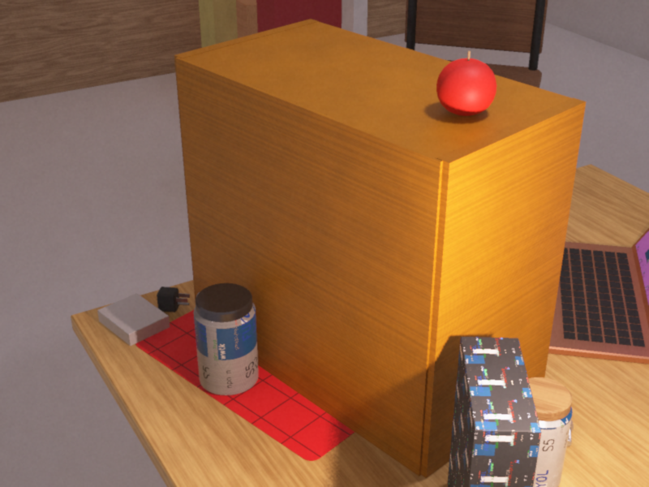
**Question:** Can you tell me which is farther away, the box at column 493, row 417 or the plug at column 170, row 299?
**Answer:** plug

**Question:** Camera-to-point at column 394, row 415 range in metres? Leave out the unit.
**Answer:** 1.06

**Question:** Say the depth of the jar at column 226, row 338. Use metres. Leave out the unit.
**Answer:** 1.15

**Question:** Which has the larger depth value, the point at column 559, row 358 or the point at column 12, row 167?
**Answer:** point at column 12, row 167

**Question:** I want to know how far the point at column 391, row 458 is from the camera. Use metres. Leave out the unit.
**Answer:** 1.10

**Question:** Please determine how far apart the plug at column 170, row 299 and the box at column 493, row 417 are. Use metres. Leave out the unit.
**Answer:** 0.64

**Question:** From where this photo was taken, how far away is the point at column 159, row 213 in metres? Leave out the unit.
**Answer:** 2.94

